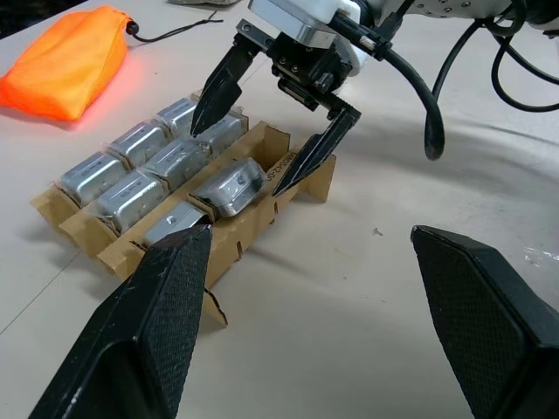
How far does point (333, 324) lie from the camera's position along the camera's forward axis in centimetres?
22.4

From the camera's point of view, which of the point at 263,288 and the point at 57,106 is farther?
the point at 57,106

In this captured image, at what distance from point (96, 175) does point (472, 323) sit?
25.5 cm

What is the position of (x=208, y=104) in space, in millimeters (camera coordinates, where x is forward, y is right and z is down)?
(237, -49, -75)

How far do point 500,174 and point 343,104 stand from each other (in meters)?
0.192

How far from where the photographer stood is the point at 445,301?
0.083 metres

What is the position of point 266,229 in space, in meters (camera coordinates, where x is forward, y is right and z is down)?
(0.276, -0.010, 0.013)

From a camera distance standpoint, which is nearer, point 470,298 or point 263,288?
point 470,298

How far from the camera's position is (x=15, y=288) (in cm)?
24.1

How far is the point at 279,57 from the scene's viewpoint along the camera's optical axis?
222 mm

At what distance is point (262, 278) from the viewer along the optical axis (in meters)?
0.247

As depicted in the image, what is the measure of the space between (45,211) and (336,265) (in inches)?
8.55

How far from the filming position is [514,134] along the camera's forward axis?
14.01 inches

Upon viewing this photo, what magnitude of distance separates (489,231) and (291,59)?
0.204 metres

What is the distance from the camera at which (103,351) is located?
0.184 feet

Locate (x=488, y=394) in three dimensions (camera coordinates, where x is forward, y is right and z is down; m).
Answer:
(0.066, 0.040, 0.035)

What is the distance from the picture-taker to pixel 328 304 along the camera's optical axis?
0.768 ft

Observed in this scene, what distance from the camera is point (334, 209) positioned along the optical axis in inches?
11.40

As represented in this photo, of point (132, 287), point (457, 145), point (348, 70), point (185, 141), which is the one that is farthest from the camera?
point (457, 145)

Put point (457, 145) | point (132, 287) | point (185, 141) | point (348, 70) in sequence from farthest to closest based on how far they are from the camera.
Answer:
point (457, 145) > point (185, 141) > point (348, 70) > point (132, 287)

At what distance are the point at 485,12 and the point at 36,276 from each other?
0.374 m

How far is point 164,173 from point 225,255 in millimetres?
75

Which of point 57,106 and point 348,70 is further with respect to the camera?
point 57,106
